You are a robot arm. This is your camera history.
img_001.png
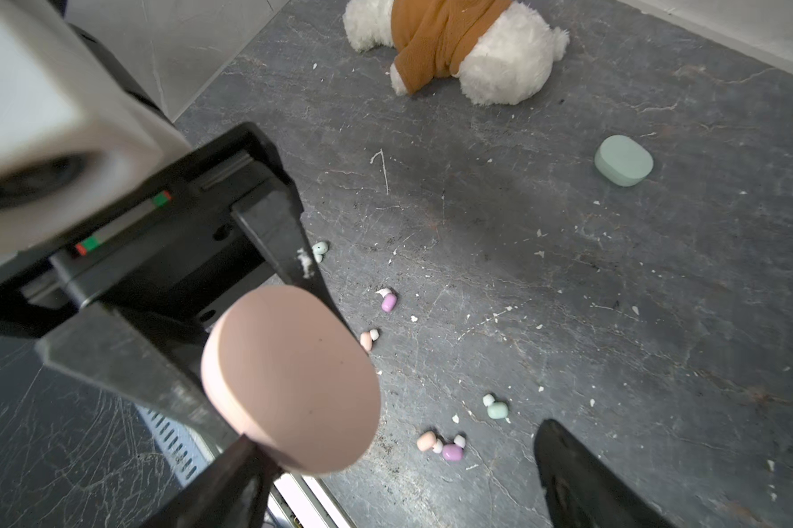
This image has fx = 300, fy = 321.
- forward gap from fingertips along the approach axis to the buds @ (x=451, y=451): 133 mm
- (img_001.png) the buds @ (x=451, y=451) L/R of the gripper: right
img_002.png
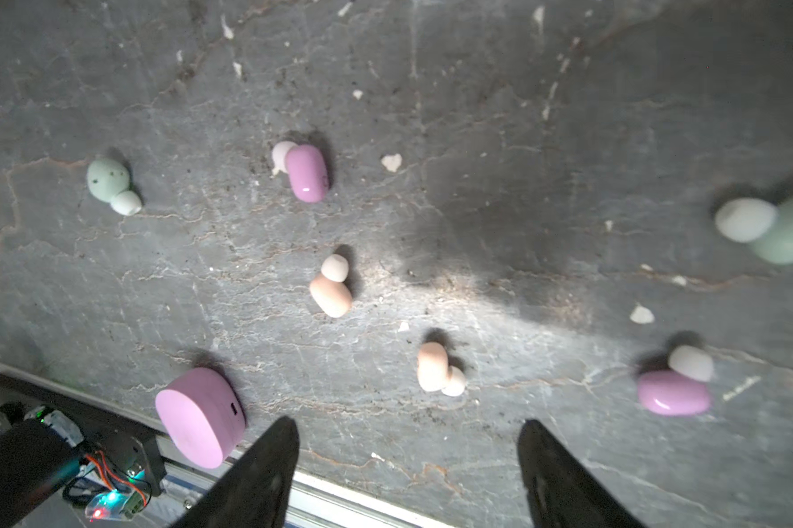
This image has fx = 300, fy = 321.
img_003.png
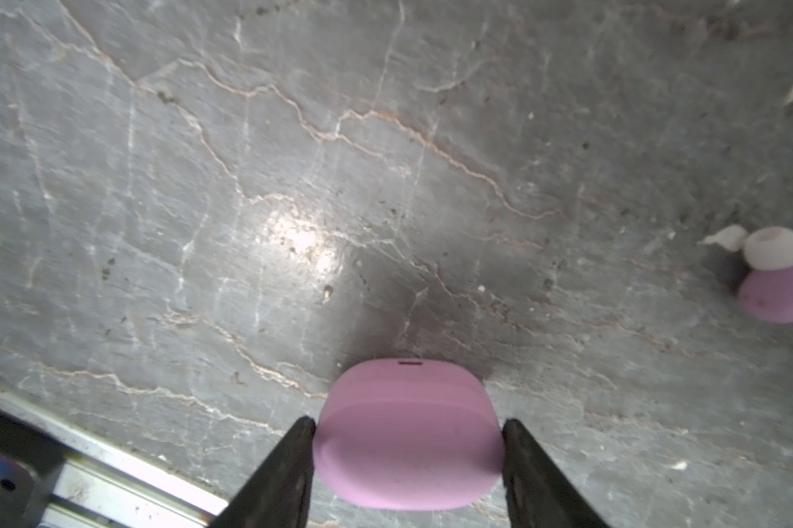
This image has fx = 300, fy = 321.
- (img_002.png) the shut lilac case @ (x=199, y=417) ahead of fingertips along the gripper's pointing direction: 59 mm
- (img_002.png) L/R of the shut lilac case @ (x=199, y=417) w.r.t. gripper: left
